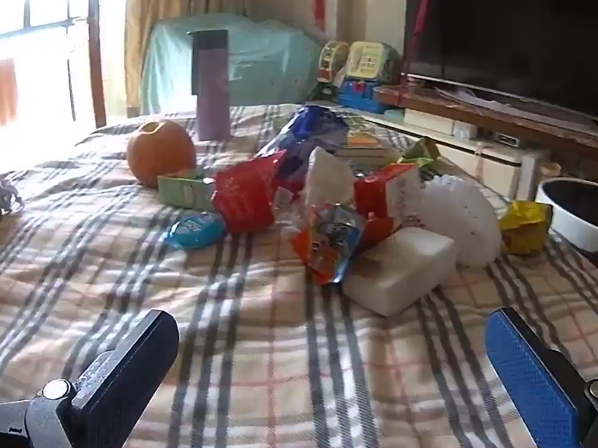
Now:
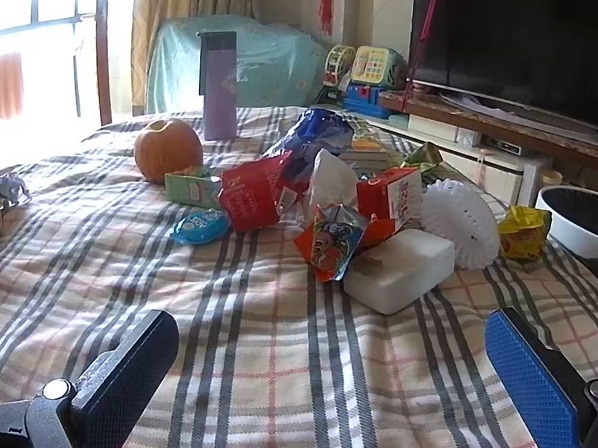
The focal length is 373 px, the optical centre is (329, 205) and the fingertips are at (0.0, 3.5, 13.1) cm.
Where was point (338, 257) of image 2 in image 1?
[336, 259]
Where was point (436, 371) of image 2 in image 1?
[440, 375]
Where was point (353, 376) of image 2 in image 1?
[354, 383]
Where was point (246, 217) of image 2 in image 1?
[241, 219]
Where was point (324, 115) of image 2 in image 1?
[318, 112]
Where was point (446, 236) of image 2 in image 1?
[446, 234]
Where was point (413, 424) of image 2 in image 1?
[417, 430]
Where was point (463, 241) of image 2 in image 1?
[463, 237]
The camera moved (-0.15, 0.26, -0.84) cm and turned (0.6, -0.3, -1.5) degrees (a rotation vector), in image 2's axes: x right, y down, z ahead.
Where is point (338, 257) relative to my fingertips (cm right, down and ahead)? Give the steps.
Match in image 1: (336, 259)
Lens distortion: small
With the camera's turn undone = (336, 259) rotated by (-0.6, 0.3, 1.5) degrees = (336, 263)
Disparity in y = 263 - 257 = 6 px, too small to triangulate
Depth ≈ 27.3 cm
Right of the camera = (x - centre x) * depth / focal length = (338 - 329) * 27.3 / 373 = 0.7 cm
Down from the camera = (y - centre y) * depth / focal length = (257 - 205) * 27.3 / 373 = 3.8 cm
From the fingertips = (right, down, depth) - fingertips = (0.7, 3.8, 27.3) - (0.0, 3.5, 13.1) = (0.7, 0.3, 14.2) cm
Would the fingertips close on that exact spot? no
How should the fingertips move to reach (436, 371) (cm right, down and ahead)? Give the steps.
Match in image 1: (440, 375)
Lens distortion: significant, but it mostly cancels in the depth
With the camera's turn undone = (440, 375) rotated by (-0.6, 0.3, 1.5) degrees = (438, 383)
Disparity in y = 383 - 371 = 12 px
Pixels from centre = 383 - 205 = 178 px
Depth = (focal length * move down - pixels from centre * move ahead) / disparity = (373 * 0.26 - 178 * (-0.84)) / 12 = (96.98 - (-149.52)) / 12 = 246.5 / 12 = 20.5 cm
Right of the camera ≈ 6.6 cm
Down from the camera ≈ 10.2 cm
From the fingertips = (right, down, depth) - fingertips = (6.6, 10.2, 20.5) - (0.0, 3.5, 13.1) = (6.6, 6.7, 7.4) cm
Would the fingertips close on that exact spot? no
